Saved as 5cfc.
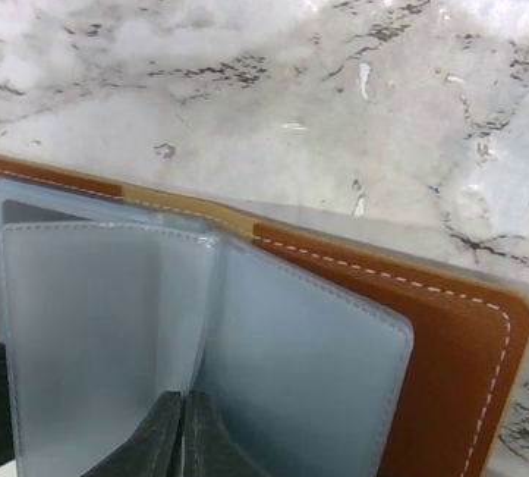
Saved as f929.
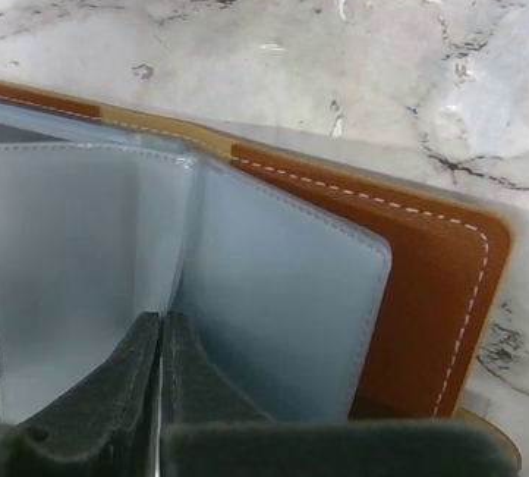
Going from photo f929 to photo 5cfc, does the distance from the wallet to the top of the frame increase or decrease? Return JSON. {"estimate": "increase"}
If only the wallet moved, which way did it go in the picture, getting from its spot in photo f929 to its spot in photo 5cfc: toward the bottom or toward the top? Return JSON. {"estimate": "toward the bottom"}
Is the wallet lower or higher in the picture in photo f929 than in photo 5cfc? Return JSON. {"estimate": "higher"}
